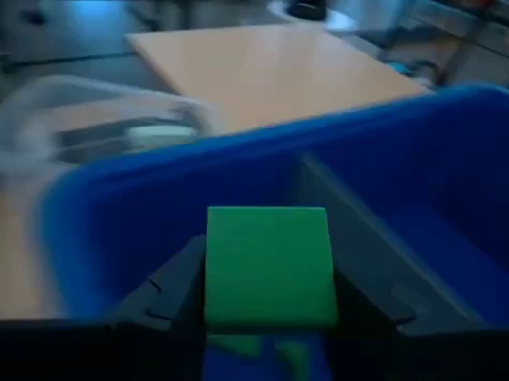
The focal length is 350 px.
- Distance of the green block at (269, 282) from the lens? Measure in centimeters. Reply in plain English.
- Relative to the camera, the green block at (269, 282) sits at a depth of 7.9 cm.
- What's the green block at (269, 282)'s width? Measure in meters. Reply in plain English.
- A grasp on the green block at (269, 282) requires a jaw opening of about 0.031 m.
